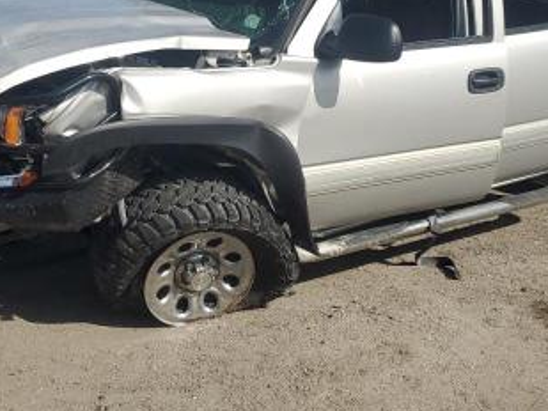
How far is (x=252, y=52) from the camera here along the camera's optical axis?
4.06 metres

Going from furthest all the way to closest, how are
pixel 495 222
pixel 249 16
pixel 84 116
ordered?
pixel 495 222 > pixel 249 16 > pixel 84 116

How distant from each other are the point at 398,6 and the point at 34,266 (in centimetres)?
231

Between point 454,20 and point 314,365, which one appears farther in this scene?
point 454,20

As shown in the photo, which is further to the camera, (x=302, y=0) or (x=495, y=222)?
(x=495, y=222)

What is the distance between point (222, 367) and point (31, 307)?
3.47 feet

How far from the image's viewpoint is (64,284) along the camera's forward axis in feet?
15.4

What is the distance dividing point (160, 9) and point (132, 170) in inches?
37.7

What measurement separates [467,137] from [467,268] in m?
0.74

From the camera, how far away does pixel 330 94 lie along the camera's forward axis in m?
4.21

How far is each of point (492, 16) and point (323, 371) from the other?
205cm

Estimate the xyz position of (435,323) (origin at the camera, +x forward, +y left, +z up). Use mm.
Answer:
(4406, -722, -525)

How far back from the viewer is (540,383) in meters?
3.87

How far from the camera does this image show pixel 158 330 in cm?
418

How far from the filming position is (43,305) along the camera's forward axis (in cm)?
444

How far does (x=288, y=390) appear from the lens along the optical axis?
12.3 ft

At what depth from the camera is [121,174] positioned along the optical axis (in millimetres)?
3730

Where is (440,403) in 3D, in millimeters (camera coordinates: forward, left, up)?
(3686, -620, -733)

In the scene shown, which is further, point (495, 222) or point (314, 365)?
point (495, 222)

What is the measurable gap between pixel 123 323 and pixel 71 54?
127cm

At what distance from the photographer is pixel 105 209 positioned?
3707 millimetres

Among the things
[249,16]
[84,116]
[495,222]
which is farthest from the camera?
[495,222]

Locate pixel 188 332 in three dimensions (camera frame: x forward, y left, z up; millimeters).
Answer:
(4184, 365, -540)
